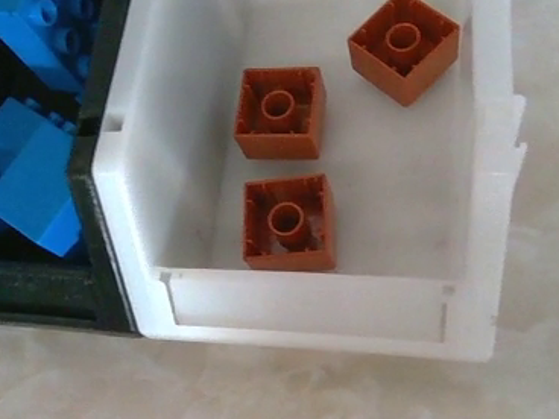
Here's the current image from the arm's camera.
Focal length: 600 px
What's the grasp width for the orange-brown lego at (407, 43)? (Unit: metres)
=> 0.036 metres.
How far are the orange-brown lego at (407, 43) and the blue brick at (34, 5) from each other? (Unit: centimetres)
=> 14.1 centimetres.
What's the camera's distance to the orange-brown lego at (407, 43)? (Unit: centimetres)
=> 24.0 centimetres.
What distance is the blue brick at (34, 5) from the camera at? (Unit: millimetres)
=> 209 millimetres.
